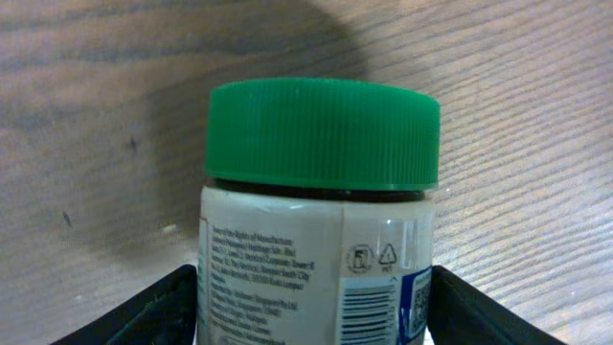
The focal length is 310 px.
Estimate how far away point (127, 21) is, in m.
0.115
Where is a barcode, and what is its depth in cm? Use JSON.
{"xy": [369, 303], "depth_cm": 6.8}
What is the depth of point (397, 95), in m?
0.068
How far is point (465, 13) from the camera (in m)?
0.129
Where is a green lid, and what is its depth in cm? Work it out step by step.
Pixel: (318, 133)
Edge pixels: (320, 187), (326, 80)
Size in the image = sqrt((326 - 320)^2 + (187 - 80)^2) = 107 px
Real size ≈ 2.2 cm
Distance from the camera = focal length * real size / size in the image = 310 * 2.2 / 107 = 6.4 cm
